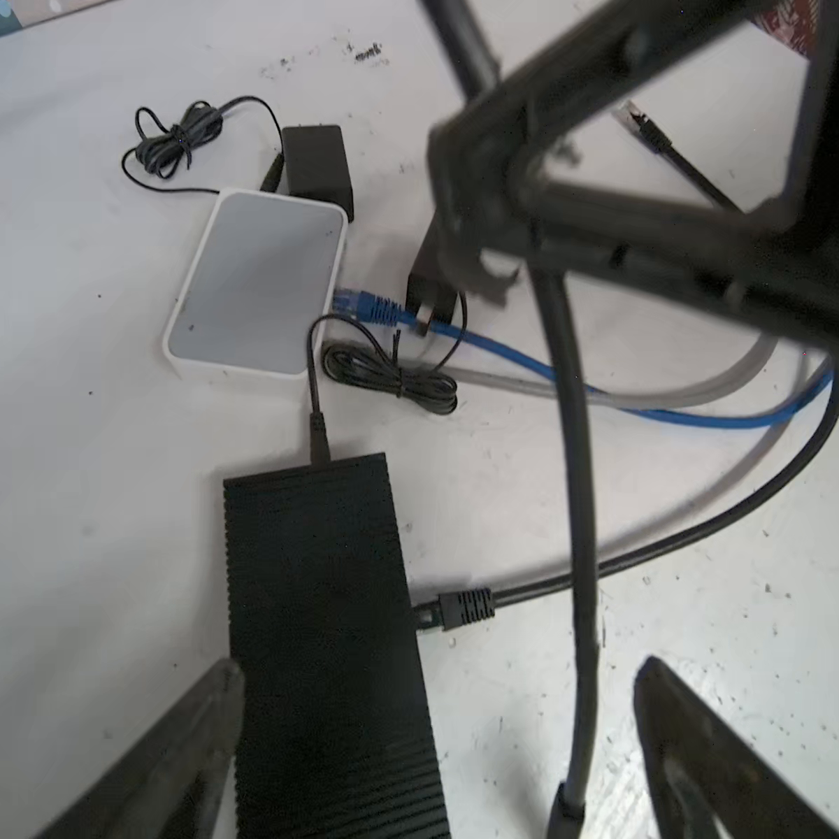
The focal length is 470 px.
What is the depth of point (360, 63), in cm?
34.9
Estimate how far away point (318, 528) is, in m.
0.184
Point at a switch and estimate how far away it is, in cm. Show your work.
Position in the image: (319, 617)
Endpoints: (231, 653), (417, 644)
Apparent size = √((417 − 231)² + (653 − 644)²) = 186 px
Physical size ≈ 6.5 cm
Distance = focal length × physical size / apparent size = 470 × 6.5 / 186 = 16.4 cm
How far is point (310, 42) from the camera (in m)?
0.352
